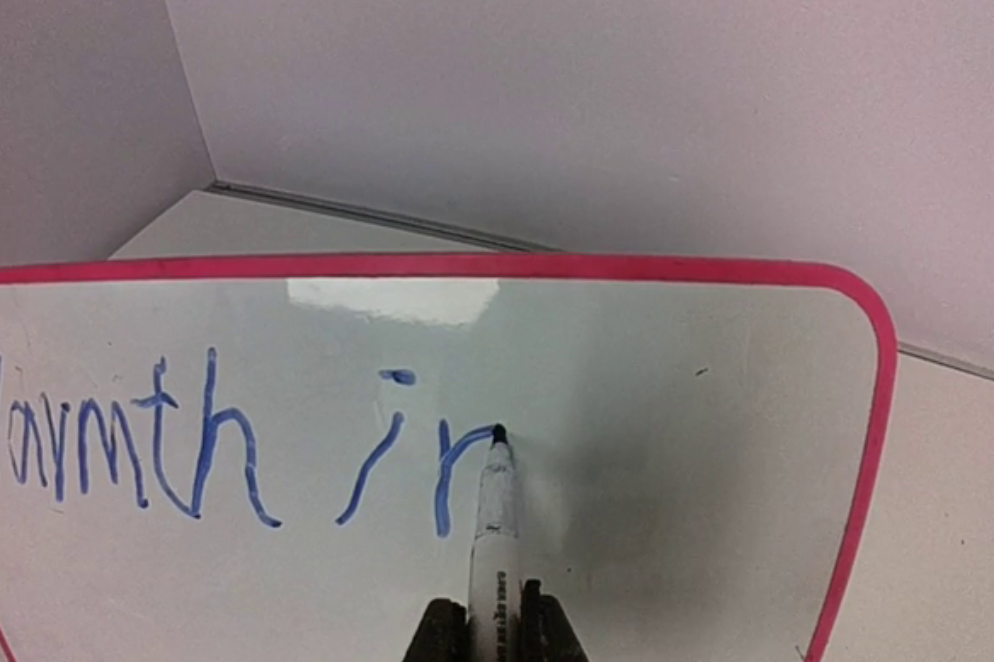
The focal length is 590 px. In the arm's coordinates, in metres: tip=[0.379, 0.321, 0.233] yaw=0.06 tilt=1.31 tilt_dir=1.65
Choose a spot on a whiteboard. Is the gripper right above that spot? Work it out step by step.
Whiteboard: at (673, 482)
Spot straight below the gripper: below the picture
Gap right in the picture: about 0.041 m
Gap up in the picture: about 0.040 m
Picture right, in the arm's axes = (cos(yaw), sin(yaw)) = (cos(0.06), sin(0.06)) = (0.998, 0.060)
Picture up, in the arm's axes = (-sin(yaw), cos(yaw)) = (-0.060, 0.998)
Move = gap right * picture right + gap up * picture up = 0.041 * (0.998, 0.060) + 0.040 * (-0.060, 0.998) = (0.039, 0.042) m
Goal = tip + move = (0.379, 0.321) + (0.039, 0.042) = (0.418, 0.363) m
Distance to move = sqrt(0.039^2 + 0.042^2) = 0.057 m
Lined up (within 0.02 m)? 0.057 >= 0.02, so no
